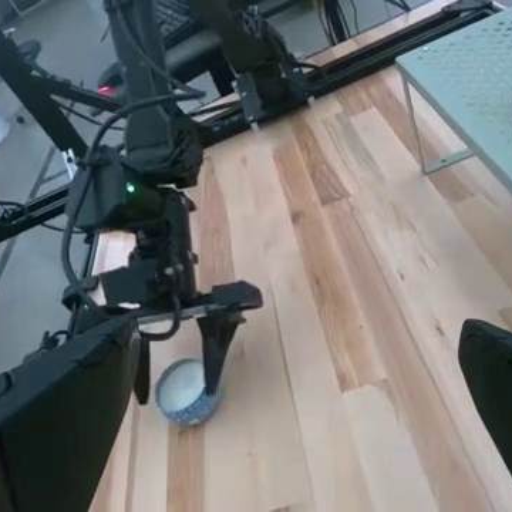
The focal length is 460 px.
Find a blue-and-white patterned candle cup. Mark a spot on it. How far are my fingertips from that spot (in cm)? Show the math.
Where the fingertips would meet: at (301, 337), depth ≈ 10.9 cm
Blue-and-white patterned candle cup: at (187, 406), depth ≈ 43.2 cm
Ahead = object depth - fingertip depth = 43.2 - 10.9 = 32.3 cm
Right of the fingertips ≈ -7.6 cm
Down from the fingertips ≈ 12.0 cm
Straight-line distance = sqrt(ahead^2 + right^2 + down^2) = sqrt(32.3^2 + (-7.6)^2 + 12.0^2) = 35.3 cm
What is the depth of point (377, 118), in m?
0.685
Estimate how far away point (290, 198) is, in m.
0.635
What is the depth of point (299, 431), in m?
0.401
